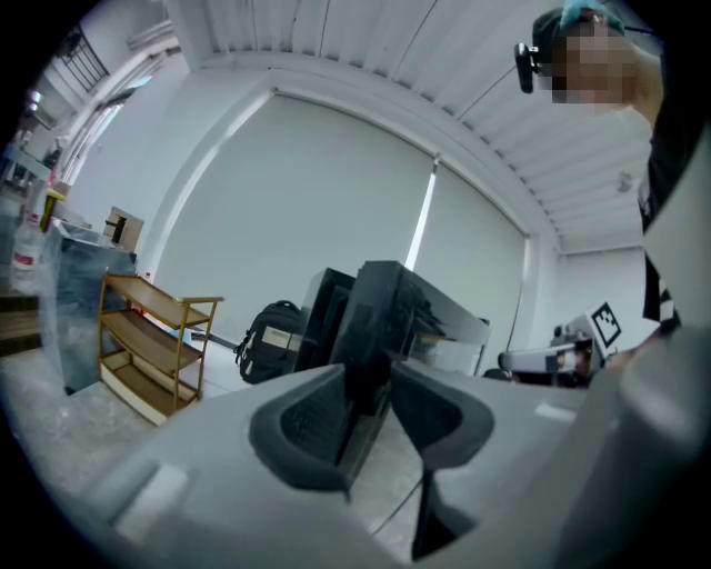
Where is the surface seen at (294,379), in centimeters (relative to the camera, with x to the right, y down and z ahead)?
(-3.2, 4.6, 7.0)

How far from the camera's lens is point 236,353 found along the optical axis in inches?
36.43

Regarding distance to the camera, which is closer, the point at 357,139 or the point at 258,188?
the point at 258,188

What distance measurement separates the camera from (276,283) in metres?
1.086

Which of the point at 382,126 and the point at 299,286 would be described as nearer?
the point at 299,286

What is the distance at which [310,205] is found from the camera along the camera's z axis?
1.166m

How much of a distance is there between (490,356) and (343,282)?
2238mm

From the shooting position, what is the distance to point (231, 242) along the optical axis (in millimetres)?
993

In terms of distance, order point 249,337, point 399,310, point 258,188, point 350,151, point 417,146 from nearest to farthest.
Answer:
1. point 399,310
2. point 249,337
3. point 258,188
4. point 350,151
5. point 417,146

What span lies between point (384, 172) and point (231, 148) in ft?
4.459

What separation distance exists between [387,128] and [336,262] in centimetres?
151.4

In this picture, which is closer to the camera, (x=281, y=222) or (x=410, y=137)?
(x=281, y=222)

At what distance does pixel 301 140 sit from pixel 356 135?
20.32 inches

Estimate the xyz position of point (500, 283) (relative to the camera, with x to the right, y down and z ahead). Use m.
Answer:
(1.650, 0.029, 1.667)

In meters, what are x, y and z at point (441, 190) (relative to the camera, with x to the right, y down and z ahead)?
(0.812, -0.930, 1.497)

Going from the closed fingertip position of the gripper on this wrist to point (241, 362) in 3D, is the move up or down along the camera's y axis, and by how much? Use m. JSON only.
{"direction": "down", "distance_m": 0.403}

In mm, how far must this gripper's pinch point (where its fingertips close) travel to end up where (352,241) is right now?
1191

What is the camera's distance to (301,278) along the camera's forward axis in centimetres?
113.5

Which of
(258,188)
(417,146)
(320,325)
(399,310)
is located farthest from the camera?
(417,146)

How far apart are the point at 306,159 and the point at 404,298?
1548 millimetres

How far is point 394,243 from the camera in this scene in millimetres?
1336

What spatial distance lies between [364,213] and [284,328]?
3.305 ft

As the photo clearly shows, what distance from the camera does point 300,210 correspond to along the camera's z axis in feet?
3.750

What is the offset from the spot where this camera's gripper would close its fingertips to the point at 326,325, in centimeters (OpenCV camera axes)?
(-6.2, 1.2, 13.3)

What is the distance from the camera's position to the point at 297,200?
1138 millimetres

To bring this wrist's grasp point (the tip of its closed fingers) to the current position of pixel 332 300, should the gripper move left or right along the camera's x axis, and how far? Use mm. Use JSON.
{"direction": "left", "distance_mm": 52}

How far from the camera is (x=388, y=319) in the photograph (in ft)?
0.298
